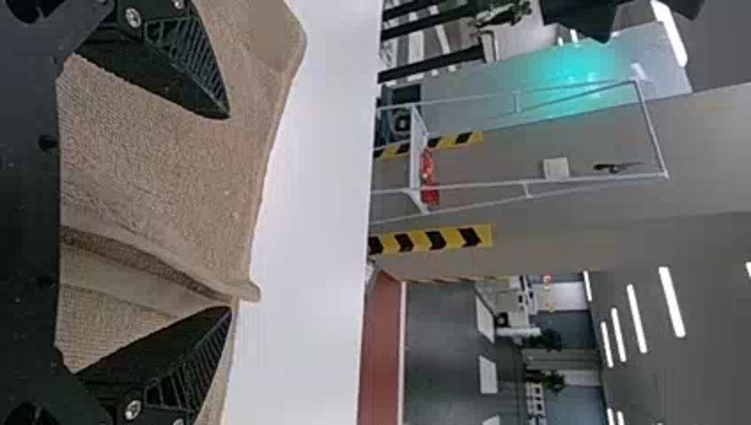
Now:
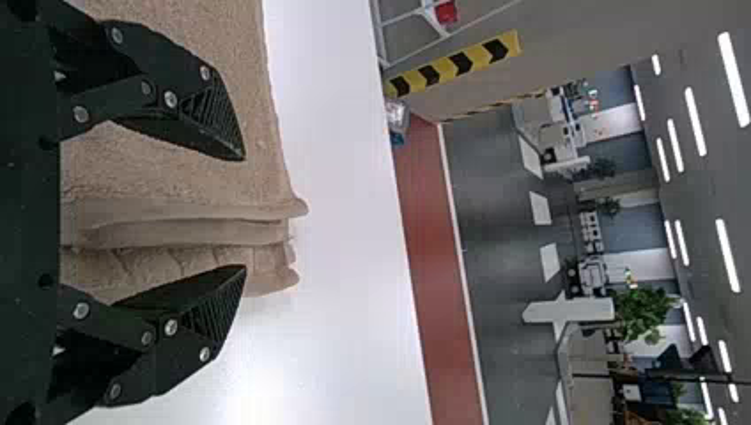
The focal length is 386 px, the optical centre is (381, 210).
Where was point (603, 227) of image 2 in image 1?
[547, 402]
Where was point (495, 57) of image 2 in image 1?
[468, 243]
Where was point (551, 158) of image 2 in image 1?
[504, 322]
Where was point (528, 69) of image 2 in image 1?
[496, 258]
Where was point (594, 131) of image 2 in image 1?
[545, 302]
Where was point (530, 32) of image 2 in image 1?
[503, 231]
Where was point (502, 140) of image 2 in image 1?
[460, 299]
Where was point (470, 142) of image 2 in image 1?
[430, 300]
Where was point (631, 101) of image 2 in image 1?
[580, 280]
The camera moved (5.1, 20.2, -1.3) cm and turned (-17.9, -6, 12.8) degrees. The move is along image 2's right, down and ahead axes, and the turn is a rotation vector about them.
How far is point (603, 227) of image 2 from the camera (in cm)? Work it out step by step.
Same point in image 1: (547, 402)
Lens distortion: small
Corrected for the turn = (547, 402) rotated by (17.9, 6, -12.8) degrees = (605, 232)
Parallax in y = 232 - 227 = 5 px, too small to triangulate
Depth by eye ≈ 1238.4 cm
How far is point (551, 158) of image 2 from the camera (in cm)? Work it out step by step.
Same point in image 1: (504, 322)
Lens distortion: small
Corrected for the turn = (504, 322) rotated by (17.9, 6, -12.8) degrees = (555, 167)
Parallax in y = 167 - 158 = 9 px, too small to triangulate
Depth by eye ≈ 822.1 cm
